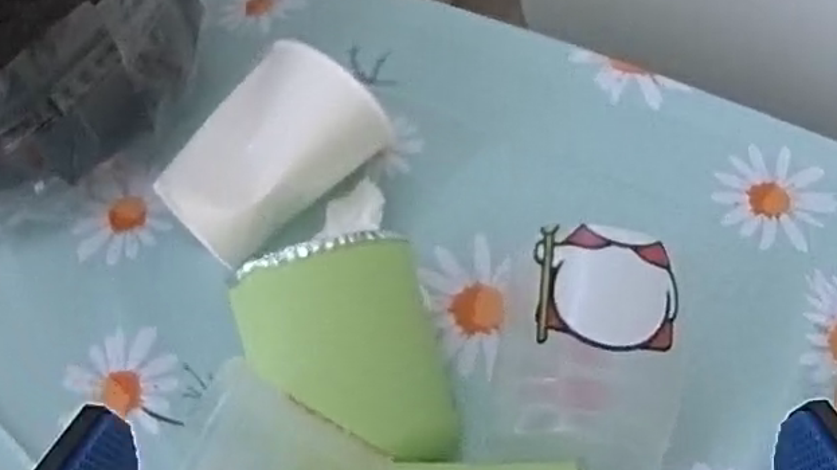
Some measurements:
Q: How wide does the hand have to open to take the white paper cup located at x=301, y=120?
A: 3.5 inches
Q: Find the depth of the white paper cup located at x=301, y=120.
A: 13.1 inches
